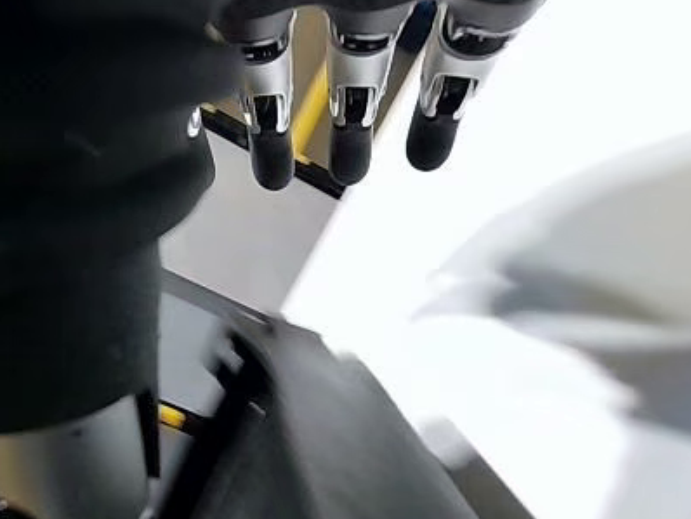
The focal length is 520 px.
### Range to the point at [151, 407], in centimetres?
Depth: 7 centimetres.

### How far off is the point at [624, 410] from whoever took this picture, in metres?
0.12 metres, roughly.

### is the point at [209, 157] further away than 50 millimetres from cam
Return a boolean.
true

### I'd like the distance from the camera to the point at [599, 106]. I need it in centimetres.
Its depth is about 16 centimetres.

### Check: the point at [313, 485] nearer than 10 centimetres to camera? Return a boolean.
true

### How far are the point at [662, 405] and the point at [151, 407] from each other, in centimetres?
About 10 centimetres apart.

